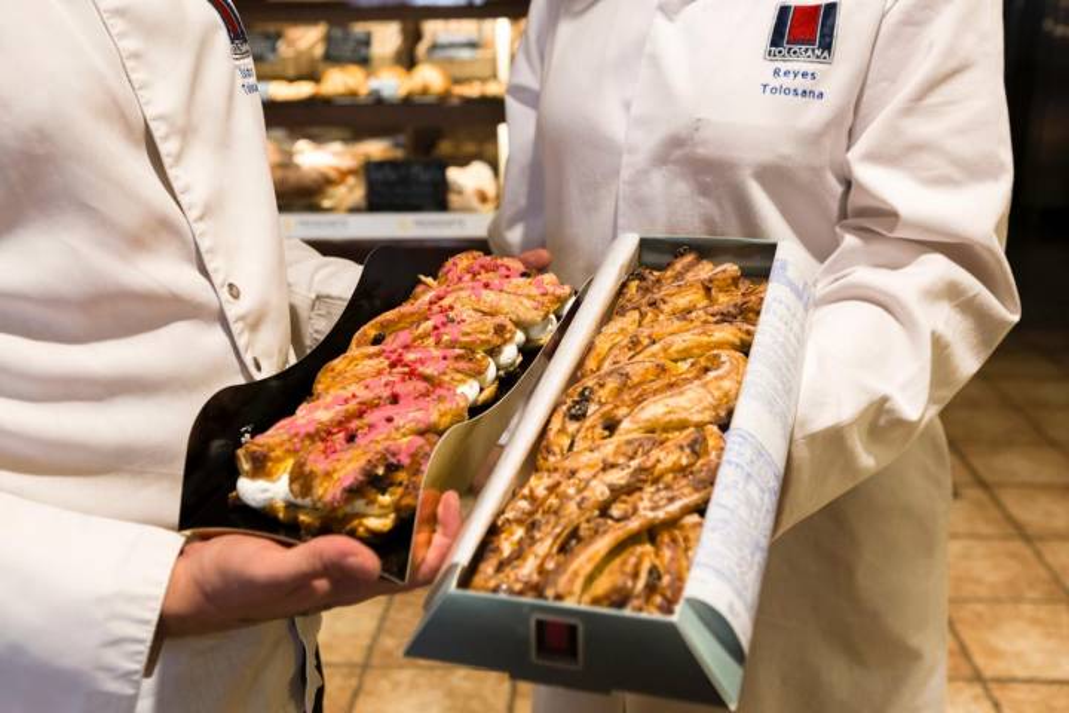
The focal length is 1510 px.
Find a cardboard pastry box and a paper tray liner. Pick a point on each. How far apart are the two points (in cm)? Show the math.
Cardboard pastry box: at (723, 538), depth ≈ 86.5 cm
Paper tray liner: at (297, 386), depth ≈ 116.7 cm
Offset in the image plane ≈ 30.2 cm
Depth offset = 116.7 - 86.5 = 30.2 cm
Straight-line distance = √(offset in the image plane² + depth offset²) = √(30.2² + 30.2²) = 42.7 cm
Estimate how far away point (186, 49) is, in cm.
114.5
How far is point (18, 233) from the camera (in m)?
1.035
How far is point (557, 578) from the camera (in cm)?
87.8
